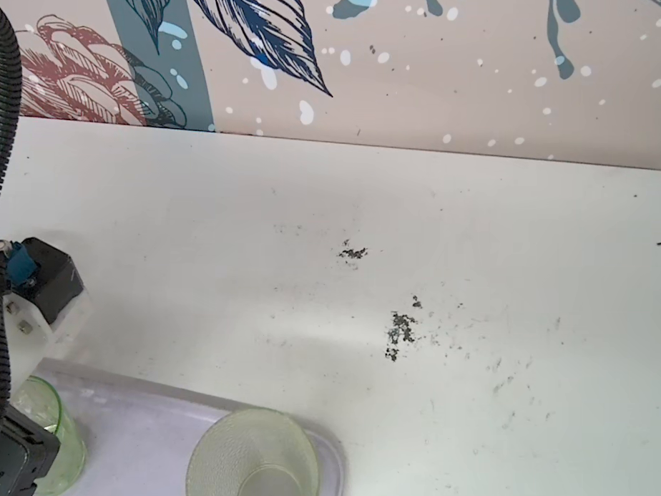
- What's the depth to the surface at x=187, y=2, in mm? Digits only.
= 491
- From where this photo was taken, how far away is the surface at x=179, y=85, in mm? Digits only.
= 561
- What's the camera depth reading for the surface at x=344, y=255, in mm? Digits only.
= 493
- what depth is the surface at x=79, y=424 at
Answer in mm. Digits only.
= 393
